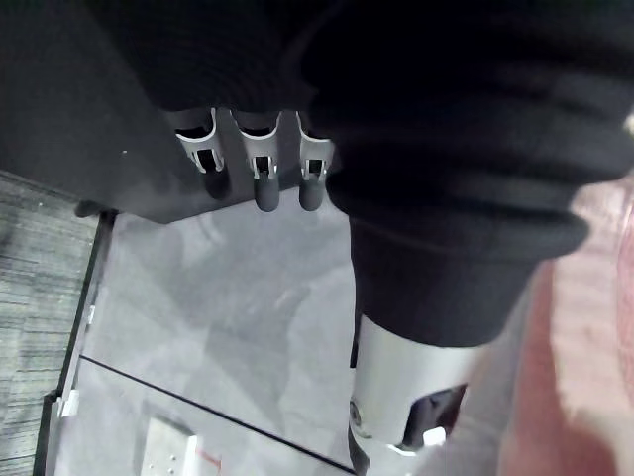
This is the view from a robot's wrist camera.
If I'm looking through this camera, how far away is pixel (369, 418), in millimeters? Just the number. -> 84
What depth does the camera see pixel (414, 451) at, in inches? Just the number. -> 3.3
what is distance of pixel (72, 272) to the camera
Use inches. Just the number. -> 22.3
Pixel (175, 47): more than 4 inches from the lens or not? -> No.
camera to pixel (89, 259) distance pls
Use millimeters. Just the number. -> 589
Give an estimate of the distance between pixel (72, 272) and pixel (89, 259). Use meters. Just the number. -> 0.036
